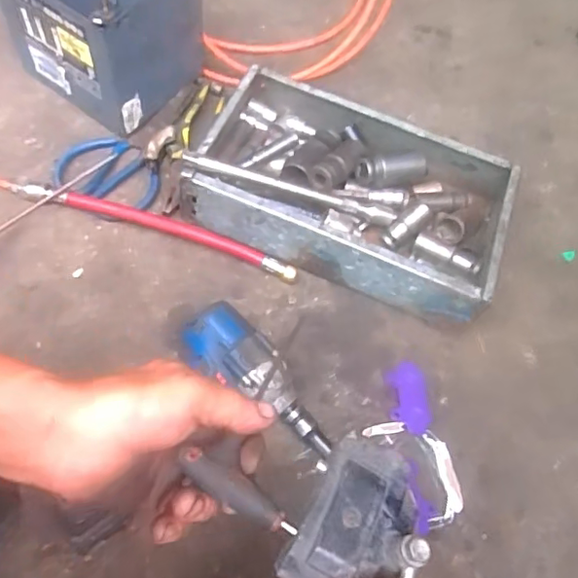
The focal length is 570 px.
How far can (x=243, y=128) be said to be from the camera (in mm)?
706

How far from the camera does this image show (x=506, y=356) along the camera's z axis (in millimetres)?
627

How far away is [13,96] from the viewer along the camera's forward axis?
699 mm

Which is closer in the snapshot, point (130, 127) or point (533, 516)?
point (533, 516)

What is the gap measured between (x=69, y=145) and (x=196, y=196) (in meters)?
0.190

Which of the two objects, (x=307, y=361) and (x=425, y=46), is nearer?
(x=307, y=361)

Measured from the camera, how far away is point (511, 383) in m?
0.616

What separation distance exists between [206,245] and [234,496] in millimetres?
378

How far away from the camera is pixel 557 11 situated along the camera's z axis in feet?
3.026

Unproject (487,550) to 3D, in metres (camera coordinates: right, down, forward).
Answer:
(0.187, 0.247, 0.535)

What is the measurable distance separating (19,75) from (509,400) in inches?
27.53

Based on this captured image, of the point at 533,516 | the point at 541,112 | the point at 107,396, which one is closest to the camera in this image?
the point at 107,396

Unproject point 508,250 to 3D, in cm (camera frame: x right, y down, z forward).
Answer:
(26.4, -4.5, 70.7)

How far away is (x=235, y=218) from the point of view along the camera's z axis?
1.991 feet

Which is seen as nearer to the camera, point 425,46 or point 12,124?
point 12,124

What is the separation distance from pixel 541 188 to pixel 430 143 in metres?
0.187

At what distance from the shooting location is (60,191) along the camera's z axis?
625 millimetres

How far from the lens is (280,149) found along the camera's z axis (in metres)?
0.663

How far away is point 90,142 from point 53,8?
14.4 cm

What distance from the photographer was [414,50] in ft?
2.689

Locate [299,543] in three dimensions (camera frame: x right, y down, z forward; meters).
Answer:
(0.005, 0.132, 0.290)

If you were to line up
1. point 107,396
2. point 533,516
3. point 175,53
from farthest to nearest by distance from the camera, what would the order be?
1. point 175,53
2. point 533,516
3. point 107,396

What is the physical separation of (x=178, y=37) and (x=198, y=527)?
0.501 meters
